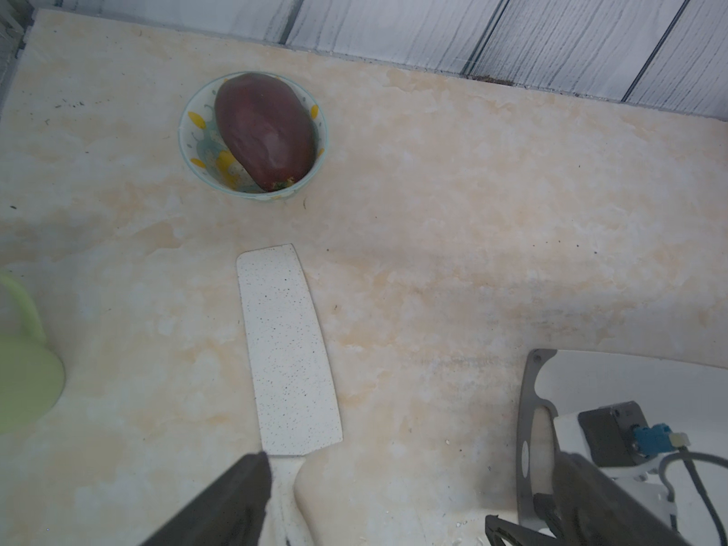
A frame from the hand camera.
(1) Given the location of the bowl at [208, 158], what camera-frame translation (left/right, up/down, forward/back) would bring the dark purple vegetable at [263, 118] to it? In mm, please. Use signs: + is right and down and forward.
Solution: [-60, +19, +27]
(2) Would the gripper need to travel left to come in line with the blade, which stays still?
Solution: yes
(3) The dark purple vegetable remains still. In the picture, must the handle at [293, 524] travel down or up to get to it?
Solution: up
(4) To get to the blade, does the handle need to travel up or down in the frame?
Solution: up
